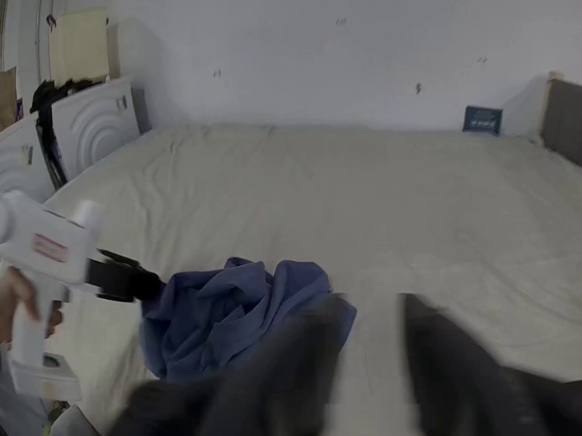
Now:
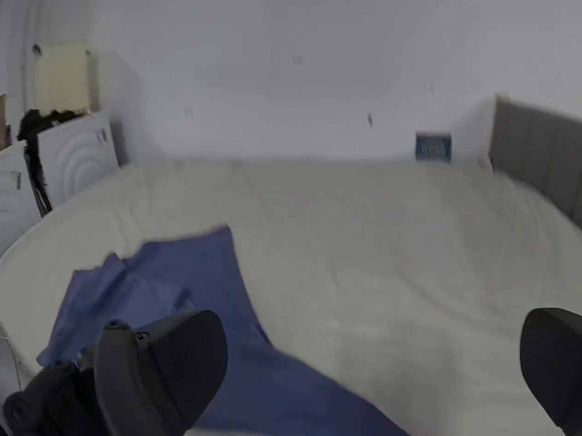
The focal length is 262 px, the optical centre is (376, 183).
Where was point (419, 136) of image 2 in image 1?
[470, 109]
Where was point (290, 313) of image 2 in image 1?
[362, 308]
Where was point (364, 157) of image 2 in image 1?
[409, 128]
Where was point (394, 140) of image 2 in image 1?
[442, 112]
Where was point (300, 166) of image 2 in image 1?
[343, 135]
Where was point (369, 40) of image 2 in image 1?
[421, 4]
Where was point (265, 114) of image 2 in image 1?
[304, 78]
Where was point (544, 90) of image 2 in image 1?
out of view
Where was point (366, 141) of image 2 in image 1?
[413, 111]
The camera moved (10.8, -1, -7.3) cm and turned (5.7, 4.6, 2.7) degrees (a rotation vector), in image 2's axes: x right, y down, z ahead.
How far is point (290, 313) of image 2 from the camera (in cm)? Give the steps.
Same point in image 1: (362, 308)
Lens distortion: too large to triangulate
Depth by eye ≈ 39.6 cm
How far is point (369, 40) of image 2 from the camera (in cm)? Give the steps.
Same point in image 1: (421, 4)
Lens distortion: too large to triangulate
Depth by eye ≈ 106.1 cm
